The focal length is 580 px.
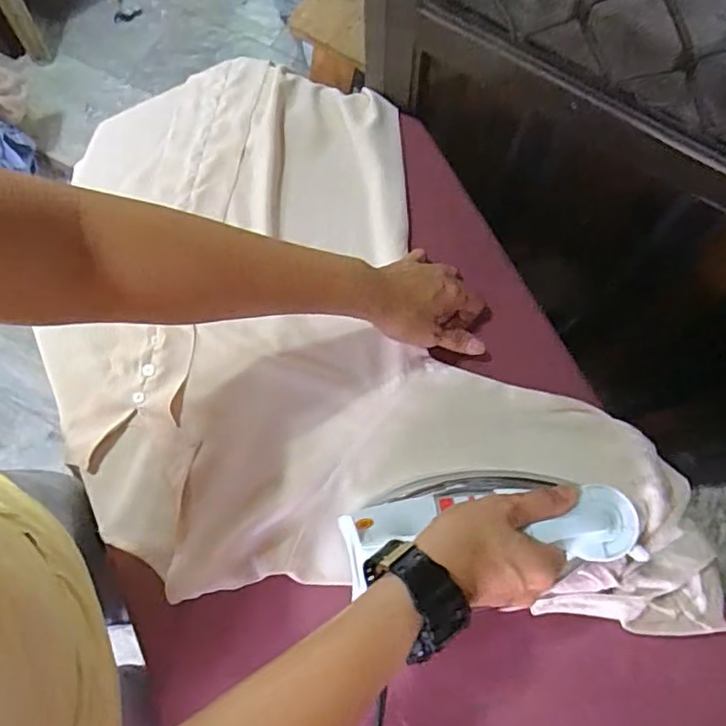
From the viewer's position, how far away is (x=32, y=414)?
1.35 meters

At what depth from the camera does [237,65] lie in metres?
0.66

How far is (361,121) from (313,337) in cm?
23.9

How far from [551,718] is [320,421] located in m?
0.31

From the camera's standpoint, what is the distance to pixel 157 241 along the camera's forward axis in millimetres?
361

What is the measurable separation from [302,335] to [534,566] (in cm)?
29.9

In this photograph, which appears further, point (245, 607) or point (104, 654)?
point (245, 607)

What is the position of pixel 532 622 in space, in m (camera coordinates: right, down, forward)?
(0.140, 0.216, 0.481)

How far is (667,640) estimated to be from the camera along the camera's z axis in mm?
473

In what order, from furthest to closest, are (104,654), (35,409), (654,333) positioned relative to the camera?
(35,409) > (654,333) > (104,654)

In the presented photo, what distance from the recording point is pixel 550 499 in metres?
0.39

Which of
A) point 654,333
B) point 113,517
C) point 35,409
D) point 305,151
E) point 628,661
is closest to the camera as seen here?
point 628,661

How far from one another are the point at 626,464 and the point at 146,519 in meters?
0.42

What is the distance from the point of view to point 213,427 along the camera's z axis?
538 millimetres

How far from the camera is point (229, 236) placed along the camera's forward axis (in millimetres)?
394

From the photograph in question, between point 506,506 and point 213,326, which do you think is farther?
point 213,326

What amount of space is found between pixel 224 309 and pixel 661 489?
38.5 centimetres

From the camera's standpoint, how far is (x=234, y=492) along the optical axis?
0.52 meters

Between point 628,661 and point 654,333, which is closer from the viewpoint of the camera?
point 628,661

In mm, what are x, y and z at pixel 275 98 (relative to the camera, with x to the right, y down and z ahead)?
(-97, -291, 642)

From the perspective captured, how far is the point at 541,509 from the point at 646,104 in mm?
327

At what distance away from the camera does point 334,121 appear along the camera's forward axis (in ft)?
2.03

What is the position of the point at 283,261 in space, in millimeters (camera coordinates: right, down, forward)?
(-57, -72, 413)
